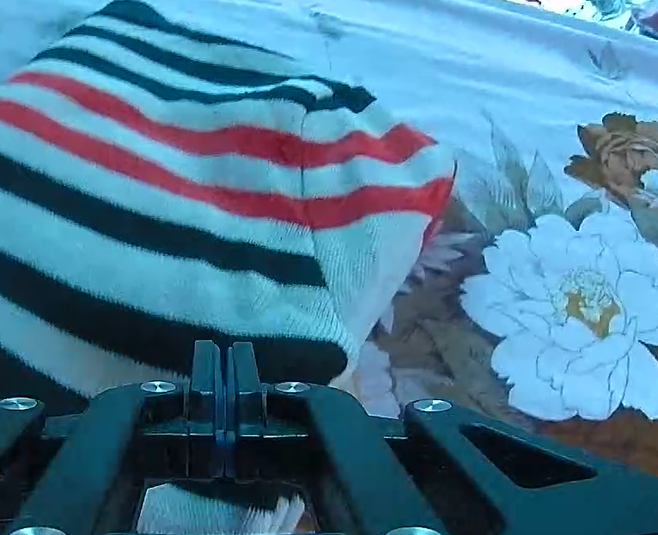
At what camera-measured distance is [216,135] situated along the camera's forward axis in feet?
0.914

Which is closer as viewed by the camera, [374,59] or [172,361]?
[172,361]

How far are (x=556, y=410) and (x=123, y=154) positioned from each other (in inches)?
8.31

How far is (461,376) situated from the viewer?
259mm

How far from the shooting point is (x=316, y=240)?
238 mm

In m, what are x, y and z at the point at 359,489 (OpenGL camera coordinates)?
(0.004, -0.025, -0.070)

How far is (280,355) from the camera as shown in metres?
0.193

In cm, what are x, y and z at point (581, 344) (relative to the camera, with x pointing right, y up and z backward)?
(11.7, -3.7, -28.0)

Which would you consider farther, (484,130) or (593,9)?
(593,9)

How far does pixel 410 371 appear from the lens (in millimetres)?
257

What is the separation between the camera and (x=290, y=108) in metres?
0.289

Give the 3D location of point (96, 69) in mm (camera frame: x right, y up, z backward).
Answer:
(-118, 101, -302)

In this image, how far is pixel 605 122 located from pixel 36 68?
368mm

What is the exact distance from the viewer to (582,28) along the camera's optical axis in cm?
51.7

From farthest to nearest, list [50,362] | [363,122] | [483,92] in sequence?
[483,92], [363,122], [50,362]

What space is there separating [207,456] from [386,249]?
166mm

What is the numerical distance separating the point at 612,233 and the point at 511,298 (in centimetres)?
9.2

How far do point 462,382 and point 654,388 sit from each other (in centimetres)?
9.6

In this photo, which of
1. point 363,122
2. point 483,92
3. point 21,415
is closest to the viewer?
point 21,415

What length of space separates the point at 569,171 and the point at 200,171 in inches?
9.13

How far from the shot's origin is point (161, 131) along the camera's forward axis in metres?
0.277

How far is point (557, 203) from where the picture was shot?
0.347 meters
